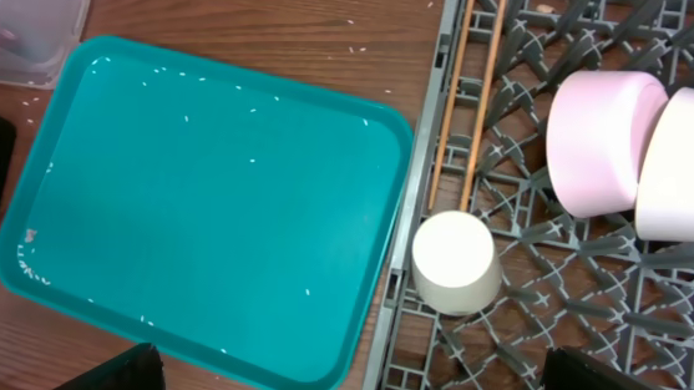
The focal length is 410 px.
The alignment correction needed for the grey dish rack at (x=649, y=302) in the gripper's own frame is 10.4 inches right and 5.8 inches down.
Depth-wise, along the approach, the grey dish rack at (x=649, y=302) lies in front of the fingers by 8.9 inches.
